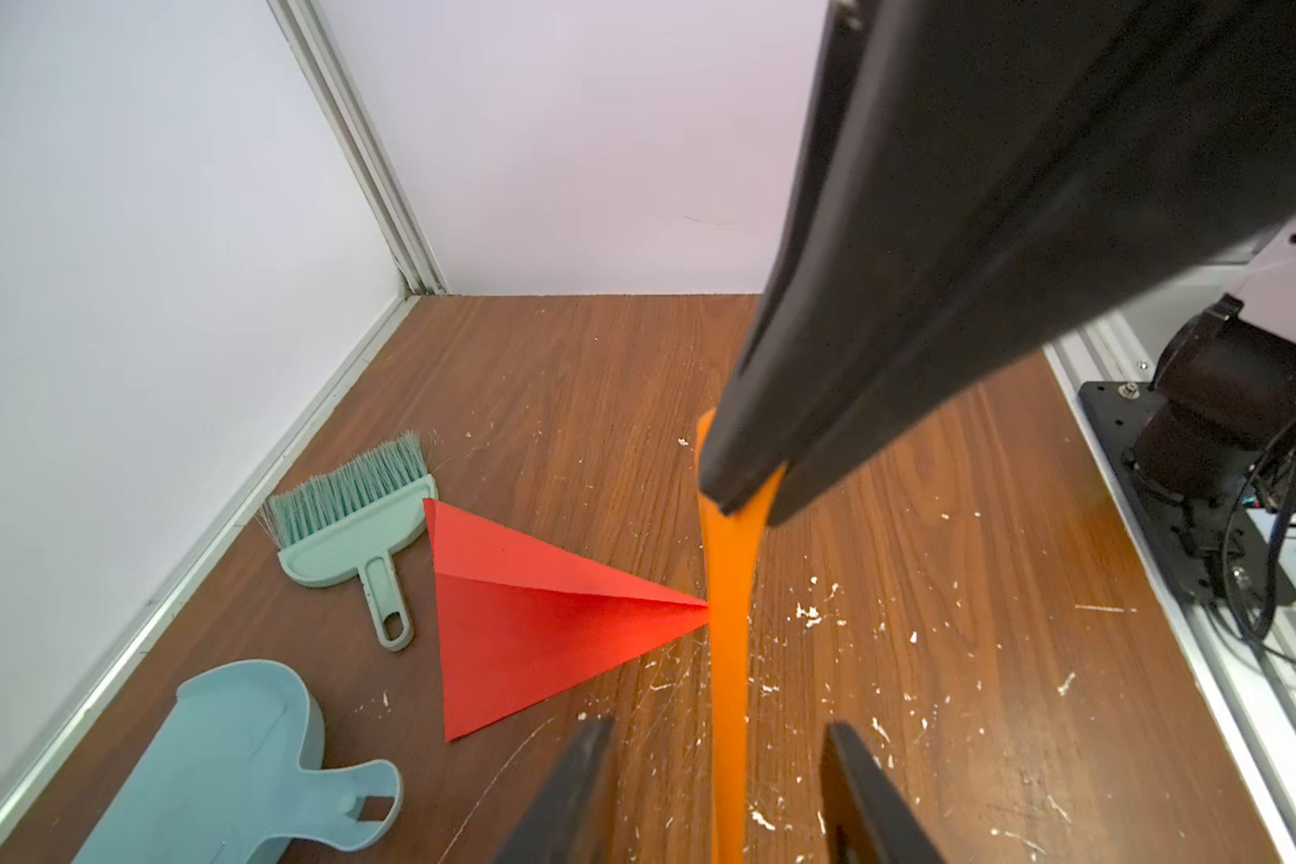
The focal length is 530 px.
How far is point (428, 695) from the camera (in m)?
0.35
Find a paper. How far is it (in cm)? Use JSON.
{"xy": [547, 617], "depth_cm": 37.2}
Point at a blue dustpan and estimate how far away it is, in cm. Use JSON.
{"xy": [224, 792], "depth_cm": 31.4}
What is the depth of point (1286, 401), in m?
0.30
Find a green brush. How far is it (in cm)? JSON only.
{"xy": [351, 514], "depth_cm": 43.0}
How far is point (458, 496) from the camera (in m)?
0.45
